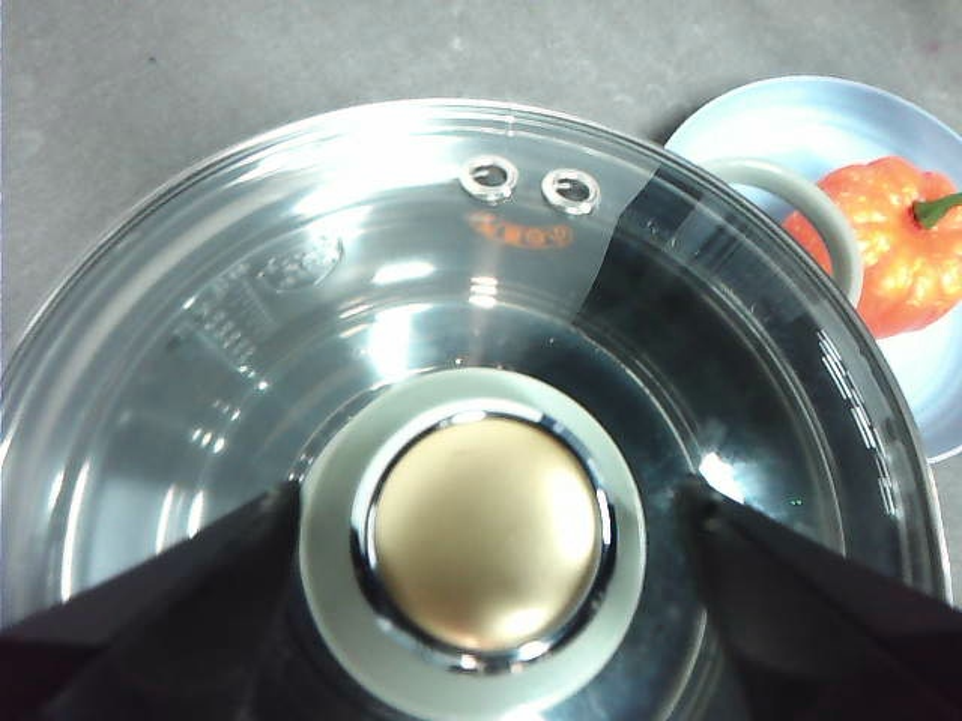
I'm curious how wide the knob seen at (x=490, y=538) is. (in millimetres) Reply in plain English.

Edge to edge, the knob seen at (x=490, y=538) spans 39 millimetres.

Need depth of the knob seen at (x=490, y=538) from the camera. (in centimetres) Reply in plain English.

The z-distance from the camera to the knob seen at (x=490, y=538) is 11.6 centimetres.

